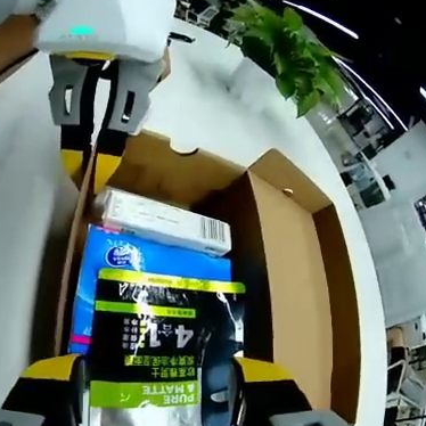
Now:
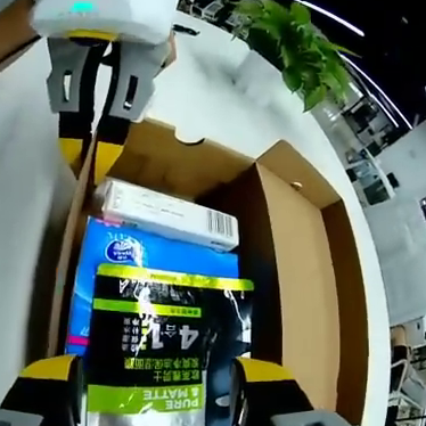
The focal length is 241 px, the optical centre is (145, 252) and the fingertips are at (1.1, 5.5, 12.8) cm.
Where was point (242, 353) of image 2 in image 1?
[235, 352]
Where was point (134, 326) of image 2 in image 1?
[133, 326]
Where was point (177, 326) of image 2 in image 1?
[173, 326]
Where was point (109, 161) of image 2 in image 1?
[108, 171]
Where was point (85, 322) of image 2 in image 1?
[88, 323]
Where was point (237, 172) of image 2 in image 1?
[229, 180]
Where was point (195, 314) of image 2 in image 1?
[190, 315]
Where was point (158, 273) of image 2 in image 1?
[155, 277]
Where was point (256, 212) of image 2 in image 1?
[248, 218]
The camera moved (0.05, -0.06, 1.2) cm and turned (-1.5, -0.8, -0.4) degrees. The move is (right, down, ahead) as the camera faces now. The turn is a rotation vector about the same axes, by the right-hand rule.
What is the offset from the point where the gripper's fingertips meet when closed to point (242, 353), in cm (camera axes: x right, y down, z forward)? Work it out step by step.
In image 1: (235, 352)
Lens distortion: too large to triangulate
Estimated depth ≈ 15.9 cm
Right of the camera ≈ 7.2 cm
Down from the camera ≈ 7.7 cm
Offset = (right, down, depth) - fingertips = (7.2, 7.7, 15.9) - (1.1, 5.5, 12.8) = (6.1, 2.2, 3.1) cm
If I closed now, would that point be between the fingertips? no
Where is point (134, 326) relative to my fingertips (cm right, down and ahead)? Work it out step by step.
In image 1: (133, 326)
Lens distortion: small
Without the rotation = (133, 326) rotated by (1.5, 0.8, 0.4) degrees = (136, 319)
Parallax in y = 319 - 326 = -7 px, too small to triangulate
Estimated depth ≈ 14.4 cm
Right of the camera ≈ -0.7 cm
Down from the camera ≈ 4.6 cm
Offset = (right, down, depth) - fingertips = (-0.7, 4.6, 14.4) - (1.1, 5.5, 12.8) = (-1.8, -0.9, 1.6) cm
If I closed now, would that point be between the fingertips? no
